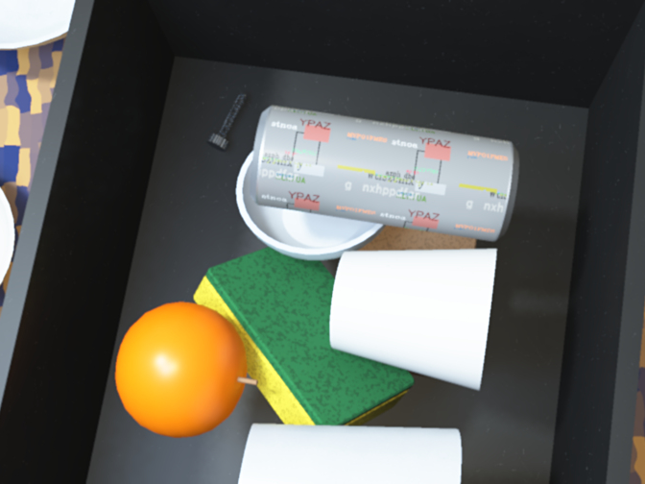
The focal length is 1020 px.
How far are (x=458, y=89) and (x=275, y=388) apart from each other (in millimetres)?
255

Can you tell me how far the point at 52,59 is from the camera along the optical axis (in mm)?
709

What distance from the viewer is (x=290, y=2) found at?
0.59 metres

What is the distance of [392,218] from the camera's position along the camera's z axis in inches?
20.69

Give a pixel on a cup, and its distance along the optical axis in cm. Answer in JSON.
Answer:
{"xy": [416, 310], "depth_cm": 50.5}

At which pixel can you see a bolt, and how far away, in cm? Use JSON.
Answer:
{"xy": [226, 126], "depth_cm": 67.6}

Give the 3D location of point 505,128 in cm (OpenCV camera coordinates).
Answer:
(12.0, -7.5, 67.4)

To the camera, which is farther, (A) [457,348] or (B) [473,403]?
(B) [473,403]

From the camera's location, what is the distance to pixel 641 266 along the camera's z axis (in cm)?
47.8

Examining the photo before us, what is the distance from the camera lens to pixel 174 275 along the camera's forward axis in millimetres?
664

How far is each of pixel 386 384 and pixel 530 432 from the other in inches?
4.97

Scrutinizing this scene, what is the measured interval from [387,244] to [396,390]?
0.09 metres

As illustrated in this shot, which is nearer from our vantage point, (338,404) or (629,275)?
(629,275)

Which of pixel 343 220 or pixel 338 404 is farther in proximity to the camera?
pixel 343 220

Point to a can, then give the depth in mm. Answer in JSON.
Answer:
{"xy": [384, 173], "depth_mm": 512}

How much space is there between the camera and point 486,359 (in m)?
0.64

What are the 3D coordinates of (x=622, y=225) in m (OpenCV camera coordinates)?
(0.147, -0.008, 0.503)

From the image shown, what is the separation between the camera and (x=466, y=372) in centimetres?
50.7

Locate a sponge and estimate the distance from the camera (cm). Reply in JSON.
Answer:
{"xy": [298, 341], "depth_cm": 54.4}

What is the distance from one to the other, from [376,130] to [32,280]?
0.19 meters

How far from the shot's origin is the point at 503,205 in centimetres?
51.2
